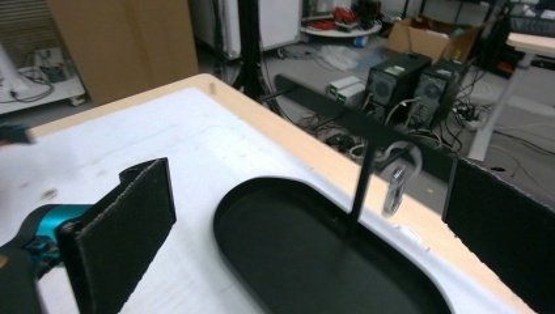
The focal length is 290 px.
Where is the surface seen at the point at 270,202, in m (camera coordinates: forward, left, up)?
(0.414, 0.010, -0.066)

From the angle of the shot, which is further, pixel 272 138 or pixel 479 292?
pixel 272 138

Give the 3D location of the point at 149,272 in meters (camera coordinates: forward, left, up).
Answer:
(0.331, 0.149, -0.136)

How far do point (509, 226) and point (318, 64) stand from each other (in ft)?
8.622

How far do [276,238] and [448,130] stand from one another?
172.9cm

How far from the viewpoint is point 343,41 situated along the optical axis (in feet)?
9.601

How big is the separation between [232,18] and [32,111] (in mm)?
1440

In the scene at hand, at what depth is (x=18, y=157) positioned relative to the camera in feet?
1.594

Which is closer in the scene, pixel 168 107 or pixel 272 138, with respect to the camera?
pixel 272 138

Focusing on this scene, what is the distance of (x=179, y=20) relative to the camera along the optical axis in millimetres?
1897

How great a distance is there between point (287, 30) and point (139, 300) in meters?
2.571

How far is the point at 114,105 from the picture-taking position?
0.650 metres

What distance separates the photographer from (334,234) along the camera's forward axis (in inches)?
14.63

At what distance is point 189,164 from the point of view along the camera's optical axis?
1.565 feet

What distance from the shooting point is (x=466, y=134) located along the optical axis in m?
1.720

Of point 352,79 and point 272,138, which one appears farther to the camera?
point 352,79

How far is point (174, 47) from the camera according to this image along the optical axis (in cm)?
196.3

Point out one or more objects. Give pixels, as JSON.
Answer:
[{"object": "carabiner", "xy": [395, 185]}]
